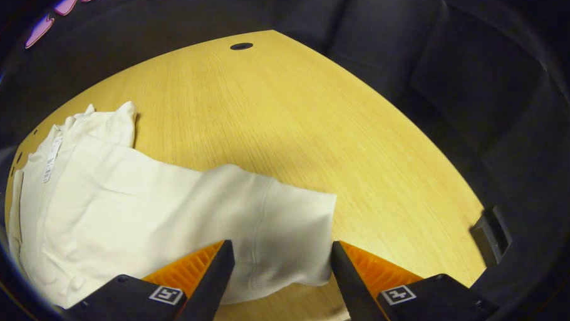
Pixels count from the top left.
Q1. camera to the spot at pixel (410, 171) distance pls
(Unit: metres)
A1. 0.179m

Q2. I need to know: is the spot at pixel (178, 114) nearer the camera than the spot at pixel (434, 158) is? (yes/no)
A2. no

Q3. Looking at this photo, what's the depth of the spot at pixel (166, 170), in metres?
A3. 0.176m

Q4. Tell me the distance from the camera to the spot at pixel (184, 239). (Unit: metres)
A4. 0.133m

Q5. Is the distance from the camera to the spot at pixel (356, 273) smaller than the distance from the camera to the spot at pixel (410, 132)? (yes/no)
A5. yes

